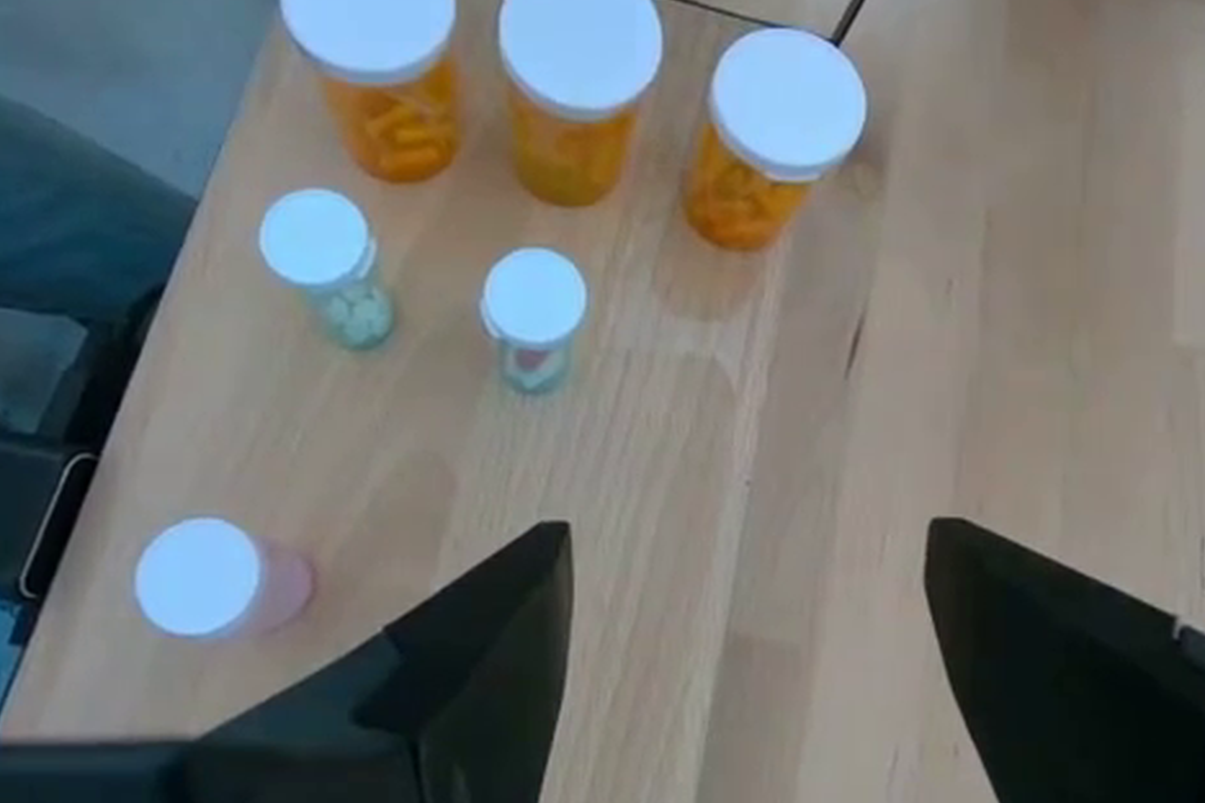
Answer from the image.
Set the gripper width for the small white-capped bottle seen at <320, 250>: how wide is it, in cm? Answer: 2.1 cm.
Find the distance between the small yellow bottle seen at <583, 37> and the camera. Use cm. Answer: 22.9 cm.
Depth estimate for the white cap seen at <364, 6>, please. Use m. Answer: 0.222 m.
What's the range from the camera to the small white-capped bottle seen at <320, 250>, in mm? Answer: 211 mm.
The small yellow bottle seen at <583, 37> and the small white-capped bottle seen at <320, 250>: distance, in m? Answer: 0.092 m.
